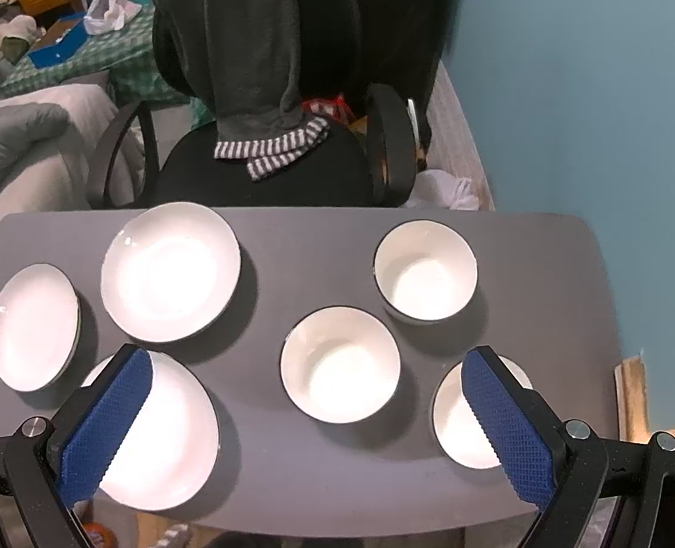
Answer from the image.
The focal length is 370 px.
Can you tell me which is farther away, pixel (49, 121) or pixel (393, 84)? pixel (393, 84)
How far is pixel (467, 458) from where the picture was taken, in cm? about 33.7 cm
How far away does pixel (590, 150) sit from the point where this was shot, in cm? about 42.6 cm
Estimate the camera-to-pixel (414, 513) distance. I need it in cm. about 32.3 cm
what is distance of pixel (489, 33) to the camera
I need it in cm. about 64.2 cm
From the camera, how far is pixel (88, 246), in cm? about 42.2 cm
